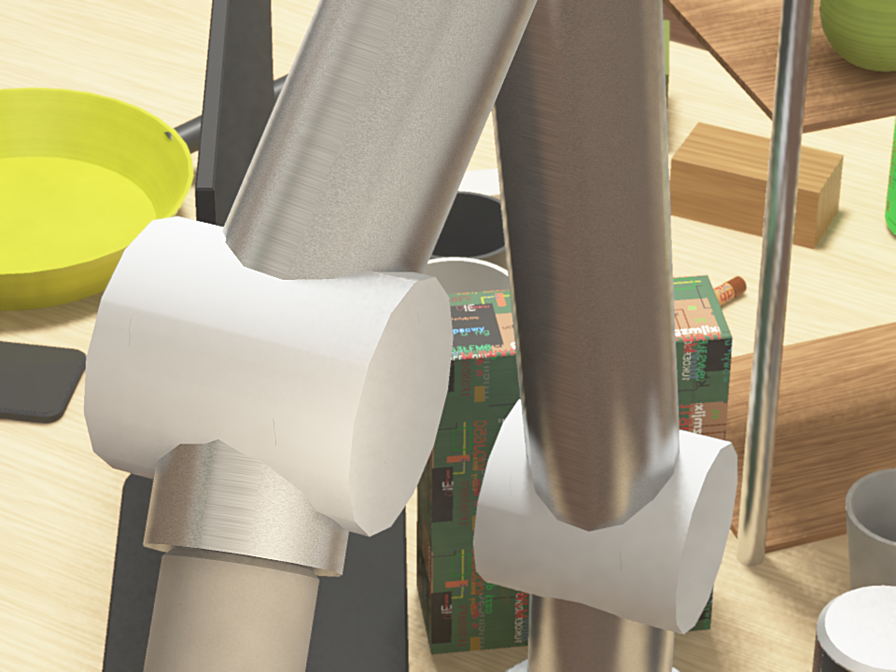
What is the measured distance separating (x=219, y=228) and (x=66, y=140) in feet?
3.264

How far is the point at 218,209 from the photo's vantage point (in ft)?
3.943

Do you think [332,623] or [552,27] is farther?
[332,623]

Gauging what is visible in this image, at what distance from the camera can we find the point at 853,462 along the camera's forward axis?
1.779 metres

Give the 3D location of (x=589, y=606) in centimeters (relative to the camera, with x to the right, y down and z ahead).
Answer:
(7.0, 13.5, 145.2)

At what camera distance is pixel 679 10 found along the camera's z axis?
1652 mm

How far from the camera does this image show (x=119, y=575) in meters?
1.677

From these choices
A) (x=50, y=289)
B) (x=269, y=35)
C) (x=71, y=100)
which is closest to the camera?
(x=269, y=35)

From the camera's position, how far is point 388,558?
169.2cm

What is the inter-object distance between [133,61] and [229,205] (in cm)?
93.0

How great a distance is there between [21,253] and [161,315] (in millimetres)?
937

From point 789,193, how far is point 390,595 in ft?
1.077

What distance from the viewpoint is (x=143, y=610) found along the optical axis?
165.2cm

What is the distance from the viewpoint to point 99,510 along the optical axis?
174.3cm

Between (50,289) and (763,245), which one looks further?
(50,289)

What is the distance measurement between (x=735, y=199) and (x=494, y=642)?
0.472 m

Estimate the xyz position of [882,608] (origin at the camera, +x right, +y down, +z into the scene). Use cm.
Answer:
(22.4, 14.0, 150.4)

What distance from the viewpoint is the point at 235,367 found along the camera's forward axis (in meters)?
1.037

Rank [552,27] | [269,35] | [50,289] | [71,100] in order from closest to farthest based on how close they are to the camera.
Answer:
1. [552,27]
2. [269,35]
3. [50,289]
4. [71,100]

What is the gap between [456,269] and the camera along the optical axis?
1805mm

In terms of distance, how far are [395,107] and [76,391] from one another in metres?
0.825

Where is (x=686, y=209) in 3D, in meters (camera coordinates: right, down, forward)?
(0.164, -0.087, 2.010)
